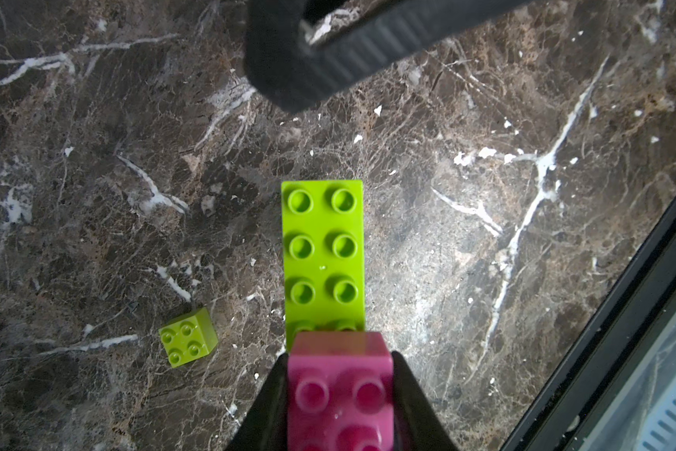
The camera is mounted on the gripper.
If they were matching objects, which would take up more pixels in this wrist-camera shot, the lime brick located at (188, 336) or the pink brick located at (339, 362)?

the pink brick

If someone behind the camera can't find the lime brick located at (188, 336), should I say check to the left or right of the pink brick located at (339, 362)?

left

Told to pick the object farther left in the photo, which should the robot choose: the pink brick located at (339, 362) or the lime brick located at (188, 336)?

the lime brick

